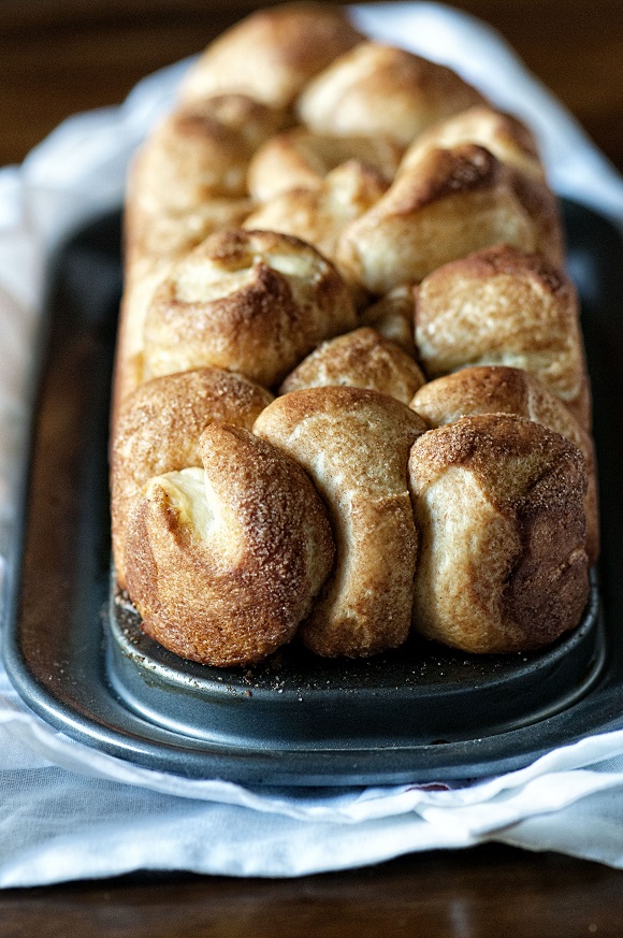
Q: The baked bread near (x=347, y=331) width?
A: roughly 0.124 m
